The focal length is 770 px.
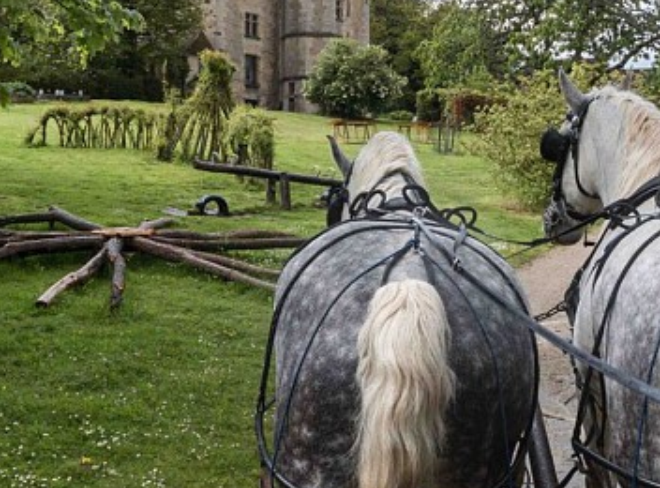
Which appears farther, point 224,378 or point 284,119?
point 284,119

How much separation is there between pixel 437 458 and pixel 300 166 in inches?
789

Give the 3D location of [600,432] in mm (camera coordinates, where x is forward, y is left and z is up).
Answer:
(3387, -1231, -857)

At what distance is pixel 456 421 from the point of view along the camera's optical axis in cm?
267

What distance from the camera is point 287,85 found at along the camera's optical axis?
5891 cm

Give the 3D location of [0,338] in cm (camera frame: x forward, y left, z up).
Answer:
(783, 315, -91)

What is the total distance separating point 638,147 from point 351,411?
2200mm

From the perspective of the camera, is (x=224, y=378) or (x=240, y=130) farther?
(x=240, y=130)

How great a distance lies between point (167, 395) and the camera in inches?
273

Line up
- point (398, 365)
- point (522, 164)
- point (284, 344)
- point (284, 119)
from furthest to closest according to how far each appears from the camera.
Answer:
point (284, 119)
point (522, 164)
point (284, 344)
point (398, 365)

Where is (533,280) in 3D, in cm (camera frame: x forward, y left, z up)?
(1157, -314, -56)

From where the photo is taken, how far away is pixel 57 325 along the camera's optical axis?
843 centimetres

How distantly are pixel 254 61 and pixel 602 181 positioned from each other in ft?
183

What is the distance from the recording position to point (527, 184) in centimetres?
1769

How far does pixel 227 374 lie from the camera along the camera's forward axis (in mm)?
7520

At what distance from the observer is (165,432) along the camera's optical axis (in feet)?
20.4

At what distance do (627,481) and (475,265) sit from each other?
99cm

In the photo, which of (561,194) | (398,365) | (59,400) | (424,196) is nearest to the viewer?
(398,365)

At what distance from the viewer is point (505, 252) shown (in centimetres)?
1301

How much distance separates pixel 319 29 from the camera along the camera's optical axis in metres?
56.6

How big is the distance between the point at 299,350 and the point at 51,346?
18.5ft

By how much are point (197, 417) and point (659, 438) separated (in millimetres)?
4595

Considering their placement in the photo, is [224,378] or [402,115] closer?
[224,378]
